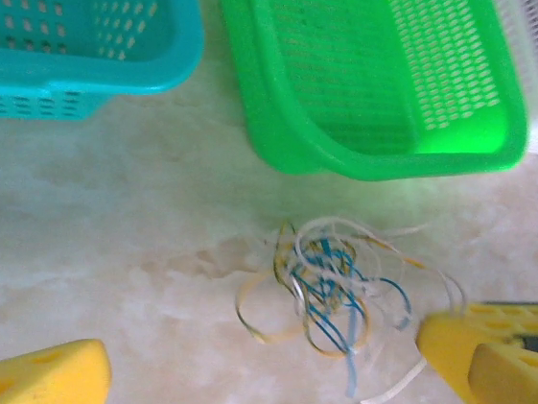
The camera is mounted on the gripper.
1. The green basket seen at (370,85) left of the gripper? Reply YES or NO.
NO
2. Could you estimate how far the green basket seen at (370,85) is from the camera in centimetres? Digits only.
38
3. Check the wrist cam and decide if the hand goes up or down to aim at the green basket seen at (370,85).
up
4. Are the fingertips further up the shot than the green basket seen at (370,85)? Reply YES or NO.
NO
